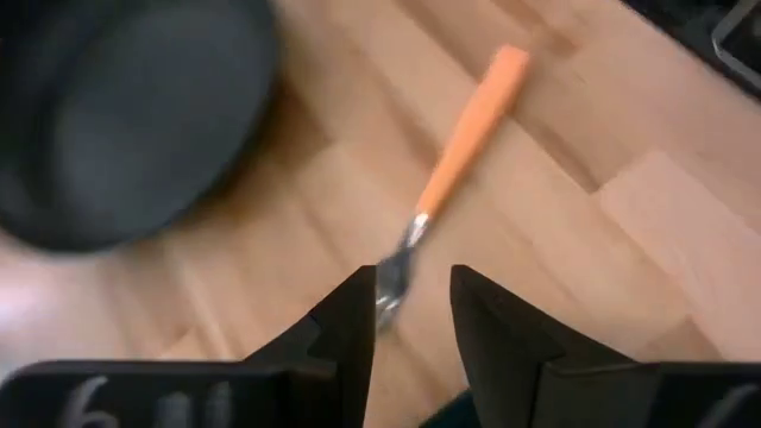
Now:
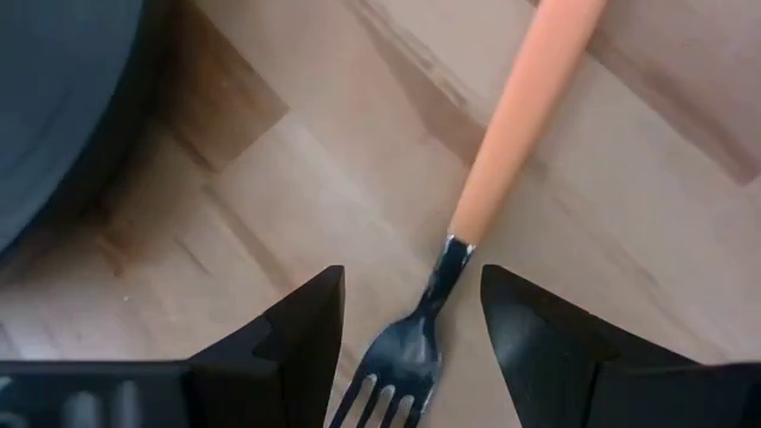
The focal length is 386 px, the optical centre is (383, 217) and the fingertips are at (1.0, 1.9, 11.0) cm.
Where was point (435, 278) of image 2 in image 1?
[405, 234]
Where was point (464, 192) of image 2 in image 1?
[427, 186]
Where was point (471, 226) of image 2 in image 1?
[430, 206]
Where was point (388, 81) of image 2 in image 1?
[392, 126]
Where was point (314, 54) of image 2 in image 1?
[352, 110]
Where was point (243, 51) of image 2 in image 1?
[313, 109]
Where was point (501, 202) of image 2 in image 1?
[444, 193]
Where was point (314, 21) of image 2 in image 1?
[354, 93]
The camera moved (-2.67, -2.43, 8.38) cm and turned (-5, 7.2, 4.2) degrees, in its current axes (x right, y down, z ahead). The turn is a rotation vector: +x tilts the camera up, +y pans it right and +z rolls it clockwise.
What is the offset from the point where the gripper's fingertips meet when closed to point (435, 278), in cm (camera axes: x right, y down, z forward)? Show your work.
In image 1: (405, 234)
Lens distortion: small
Without the rotation = (405, 234) rotated by (5, -7.2, -4.2) degrees = (356, 200)
Disparity in x = 356 - 435 = -79 px
Pixels from centre = 356 - 383 = -27 px
Depth = (focal length * move right - pixels from centre * move ahead) / disparity = (386 * (-2.67) - (-27) * 8.38) / (-79) = (-1030.62 - (-226.26)) / (-79) = -804.36 / (-79) = 10.2 cm
Right of the camera = (x - centre x) * depth / focal length = (435 - 383) * 10.2 / 386 = 1.4 cm
Down from the camera = (y - centre y) * depth / focal length = (278 - 217) * 10.2 / 386 = 1.6 cm
Offset = (right, down, depth) - fingertips = (1.4, 1.6, 10.2) - (1.0, 1.9, 11.0) = (0.4, -0.3, -0.8) cm
Would the fingertips close on that exact spot? yes
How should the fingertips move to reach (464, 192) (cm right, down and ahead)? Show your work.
In image 1: (427, 186)
Lens distortion: small
Without the rotation = (427, 186) rotated by (5, -7.2, -4.2) degrees = (375, 151)
Disparity in x = 375 - 464 = -89 px
Pixels from centre = 375 - 383 = -8 px
Depth = (focal length * move right - pixels from centre * move ahead) / disparity = (386 * (-2.67) - (-8) * 8.38) / (-89) = (-1030.62 - (-67.04)) / (-89) = -963.58 / (-89) = 10.8 cm
Right of the camera = (x - centre x) * depth / focal length = (464 - 383) * 10.8 / 386 = 2.3 cm
Down from the camera = (y - centre y) * depth / focal length = (192 - 217) * 10.8 / 386 = -0.7 cm
Offset = (right, down, depth) - fingertips = (2.3, -0.7, 10.8) - (1.0, 1.9, 11.0) = (1.3, -2.6, -0.2) cm
Would the fingertips close on that exact spot? no
